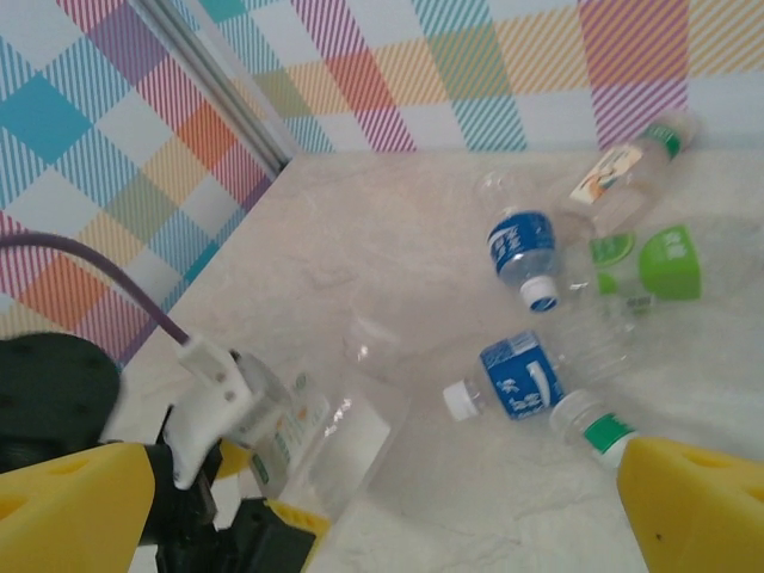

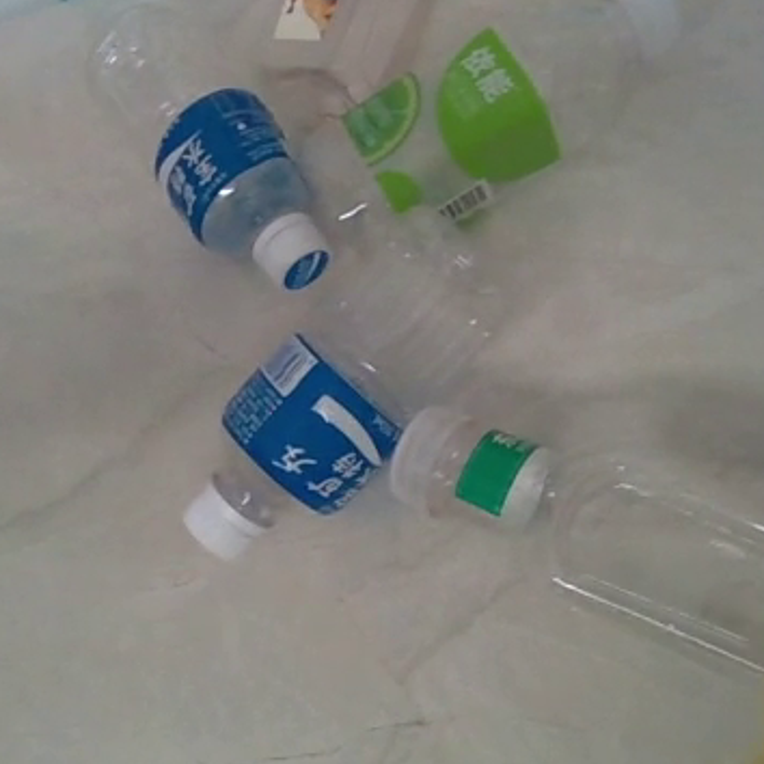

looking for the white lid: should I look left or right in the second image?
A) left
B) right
A) left
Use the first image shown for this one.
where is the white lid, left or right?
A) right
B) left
A) right
